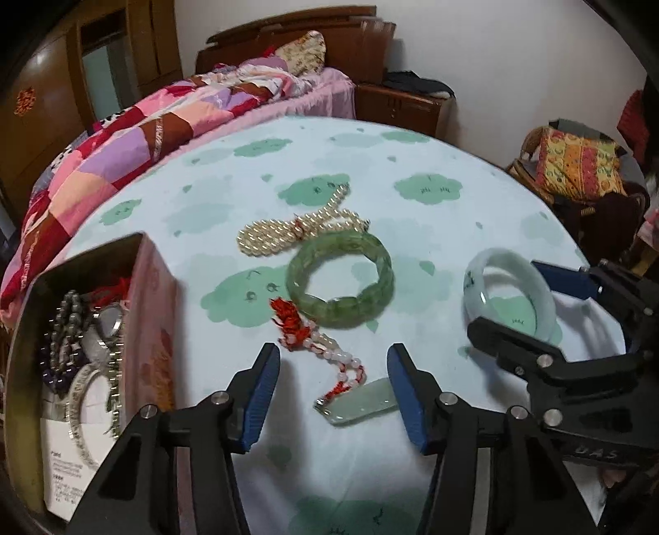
Which is farther away in this picture, the jade pendant seen at <358, 401> or the spot at <193, 228>?
Answer: the spot at <193, 228>
From this vantage point, how far off is the spot at <251, 333>? (Unit: inches)
Answer: ~5 inches
I'd like the distance from the camera to the pink tin seen at <152, 312>. (Unit: inches)
Answer: ~5 inches
Now determine: the spot at <408, 488> or the spot at <488, 231>, which is farther from the camera?
Answer: the spot at <488, 231>
In this picture, how far from the camera is the spot at <352, 379>? (Unit: inches)
Answer: ~5 inches
What's the camera depth reading for the spot at <544, 332>? (Unit: inches)
Answer: ~4 inches
What is the distance between the camera and the spot at <460, 148>? (Unit: inches)
Answer: ~56 inches
